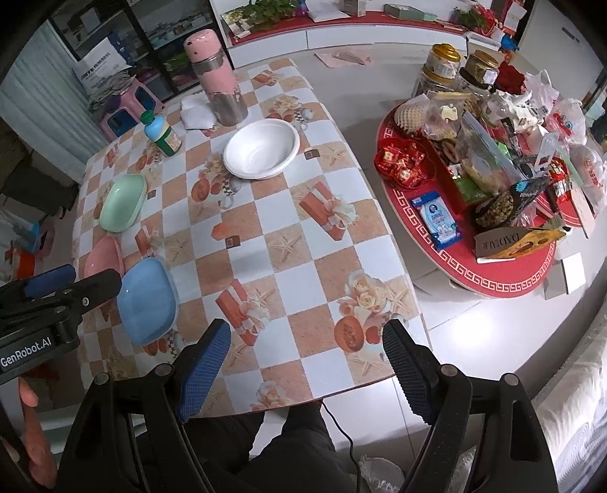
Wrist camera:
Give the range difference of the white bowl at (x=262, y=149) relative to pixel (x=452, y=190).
About -4.6in
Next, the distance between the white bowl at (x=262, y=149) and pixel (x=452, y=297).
About 34.0in
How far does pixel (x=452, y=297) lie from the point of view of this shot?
About 31.3in
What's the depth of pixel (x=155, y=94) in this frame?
About 46.8in
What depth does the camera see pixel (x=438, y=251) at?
About 20.2in
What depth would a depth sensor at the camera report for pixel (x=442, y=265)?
About 19.8in
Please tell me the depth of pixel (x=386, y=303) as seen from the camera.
About 12.1in
